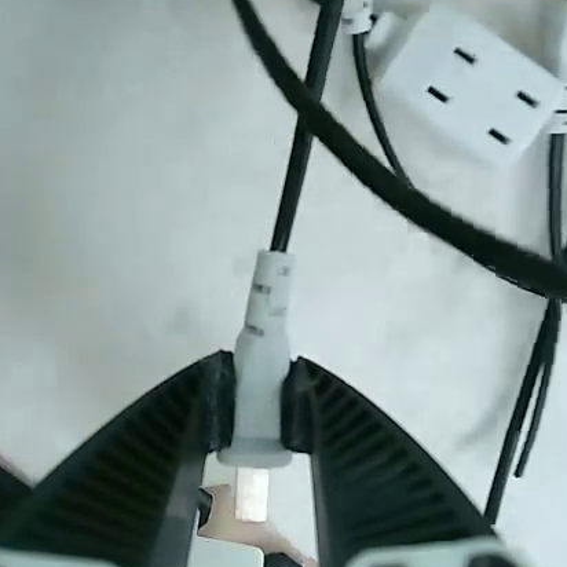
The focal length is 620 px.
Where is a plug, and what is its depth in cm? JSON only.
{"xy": [457, 75], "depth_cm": 17.3}
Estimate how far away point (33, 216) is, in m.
0.209
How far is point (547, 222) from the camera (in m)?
0.211
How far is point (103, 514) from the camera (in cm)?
8.7
